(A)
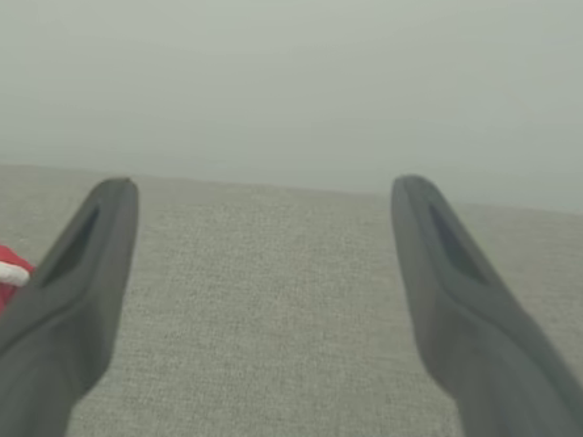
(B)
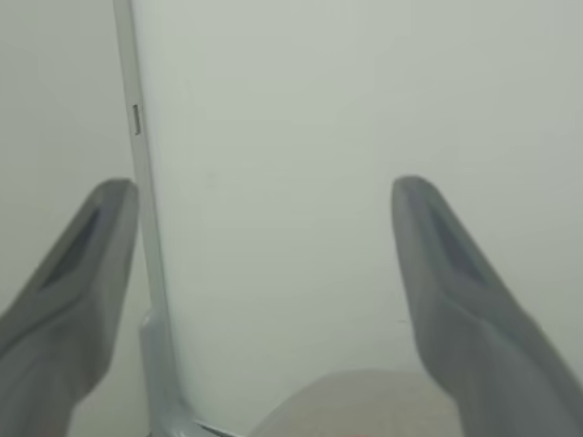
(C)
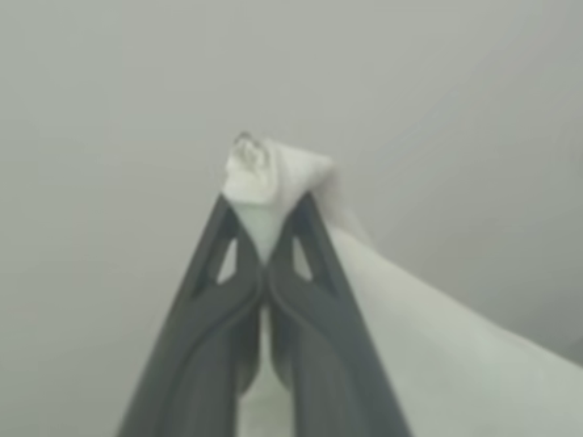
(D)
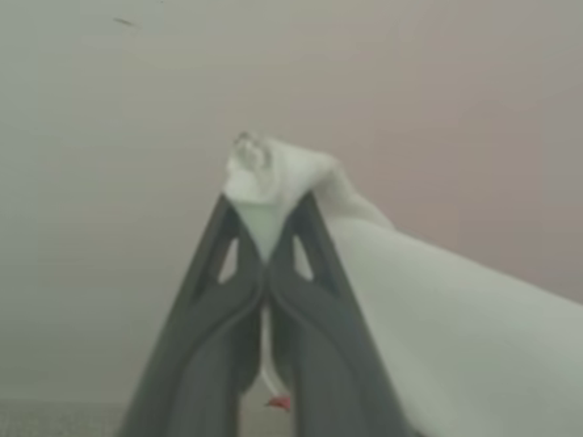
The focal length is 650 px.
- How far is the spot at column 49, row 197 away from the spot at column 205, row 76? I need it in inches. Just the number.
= 5.8
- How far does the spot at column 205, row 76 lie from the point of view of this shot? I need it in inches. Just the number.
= 16.5
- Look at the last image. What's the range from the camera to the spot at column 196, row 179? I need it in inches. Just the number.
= 18.0
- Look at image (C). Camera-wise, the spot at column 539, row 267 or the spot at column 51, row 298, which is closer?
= spot at column 51, row 298
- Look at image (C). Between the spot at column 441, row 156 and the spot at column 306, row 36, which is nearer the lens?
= spot at column 306, row 36
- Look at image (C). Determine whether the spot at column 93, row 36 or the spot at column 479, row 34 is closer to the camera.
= spot at column 93, row 36
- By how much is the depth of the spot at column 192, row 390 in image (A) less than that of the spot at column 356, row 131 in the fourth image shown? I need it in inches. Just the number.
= 5.9
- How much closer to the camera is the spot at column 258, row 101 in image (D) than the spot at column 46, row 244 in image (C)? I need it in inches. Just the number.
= 4.1
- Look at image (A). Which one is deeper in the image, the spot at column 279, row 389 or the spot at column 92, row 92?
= spot at column 92, row 92
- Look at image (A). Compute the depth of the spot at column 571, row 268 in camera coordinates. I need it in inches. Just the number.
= 16.0
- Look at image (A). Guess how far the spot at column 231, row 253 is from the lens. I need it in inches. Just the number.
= 15.6
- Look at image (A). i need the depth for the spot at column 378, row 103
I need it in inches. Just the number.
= 25.1
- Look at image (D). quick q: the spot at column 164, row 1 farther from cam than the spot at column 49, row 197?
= No
